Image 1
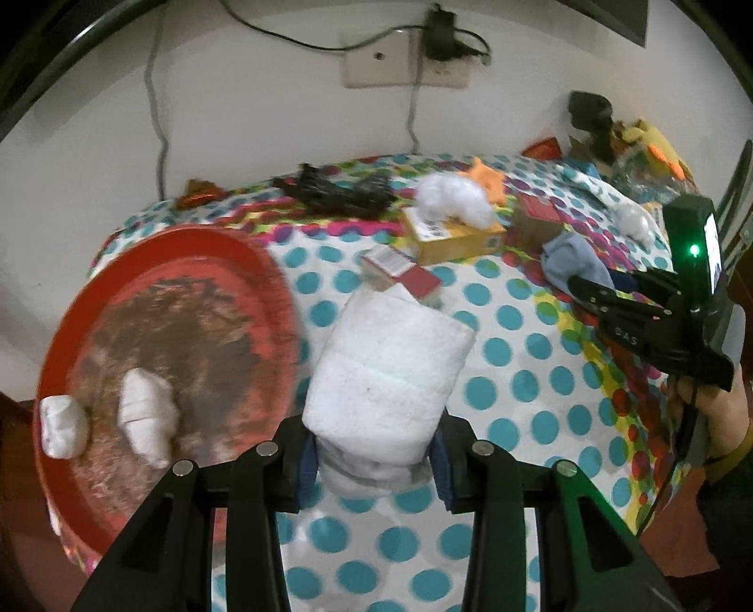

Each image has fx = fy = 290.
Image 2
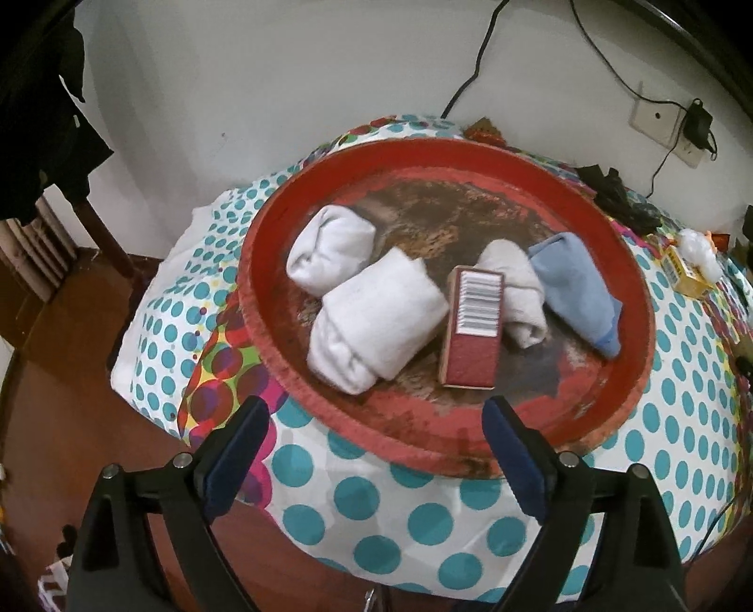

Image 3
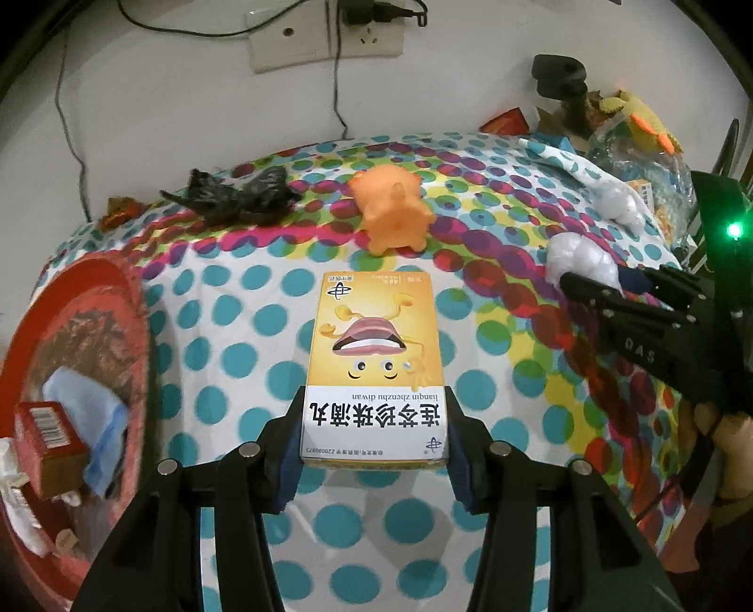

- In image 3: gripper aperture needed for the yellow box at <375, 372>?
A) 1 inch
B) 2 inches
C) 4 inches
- B) 2 inches
